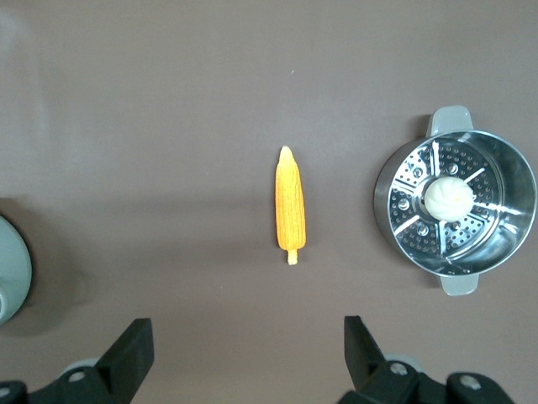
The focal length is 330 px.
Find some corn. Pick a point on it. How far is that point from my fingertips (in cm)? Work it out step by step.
Where the fingertips would meet: at (249, 321), depth: about 16.4 cm
Corn: at (288, 191), depth: about 54.5 cm
Forward = object depth - fingertip depth = 54.5 - 16.4 = 38.1 cm
Right of the fingertips: about 4.0 cm
Down from the fingertips: about -8.0 cm
Distance = sqrt(forward^2 + right^2 + down^2) = sqrt(38.1^2 + 4.0^2 + (-8.0)^2) = 39.1 cm
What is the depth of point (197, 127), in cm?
58.1
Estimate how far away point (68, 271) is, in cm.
61.8
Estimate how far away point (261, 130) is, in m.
0.58
